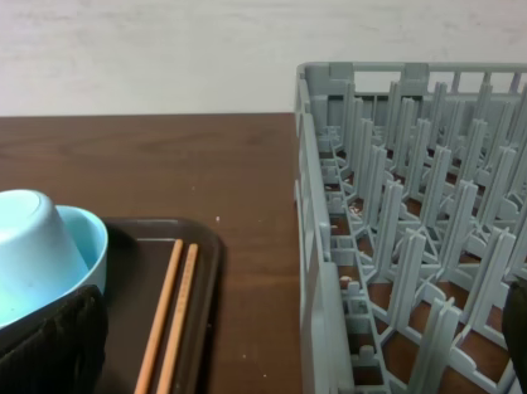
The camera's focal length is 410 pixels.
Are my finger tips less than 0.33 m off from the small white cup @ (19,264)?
yes

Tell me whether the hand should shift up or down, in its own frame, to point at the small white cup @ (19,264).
down

